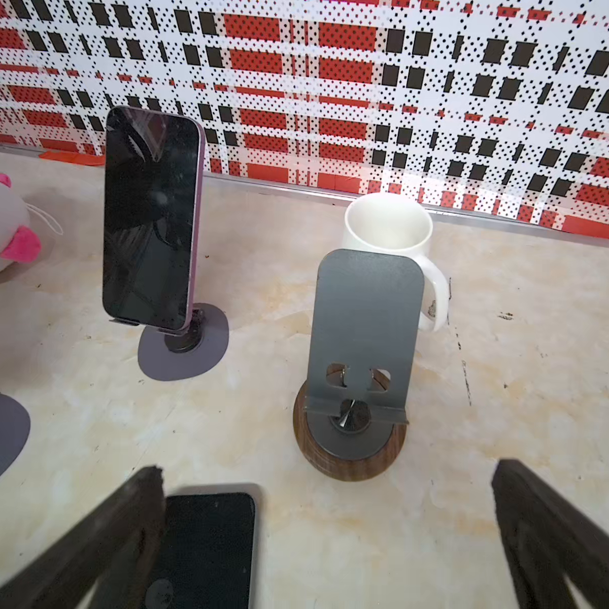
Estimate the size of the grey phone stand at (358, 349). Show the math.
Actual size: about 16.0 cm
Edge pixels: (342, 479), (370, 252)
Size in pixels = sqrt((370 - 342)^2 + (479 - 252)^2) = 229 px
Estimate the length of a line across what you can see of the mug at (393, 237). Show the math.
Actual size: about 12.2 cm
Edge pixels: (356, 199), (449, 296)
Size in pixels = sqrt((449 - 356)^2 + (296 - 199)^2) = 134 px
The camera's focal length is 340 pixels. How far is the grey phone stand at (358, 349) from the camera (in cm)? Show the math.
Distance from the camera = focal length * actual size / size in pixels = 340 * 16.0 / 229 = 23.8 cm
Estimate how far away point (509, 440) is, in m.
0.278
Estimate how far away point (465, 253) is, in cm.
41.7
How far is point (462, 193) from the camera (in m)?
0.498
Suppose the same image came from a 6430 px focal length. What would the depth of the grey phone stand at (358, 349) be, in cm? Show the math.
Distance from the camera = focal length * actual size / size in pixels = 6430 * 16.0 / 229 = 449.3 cm
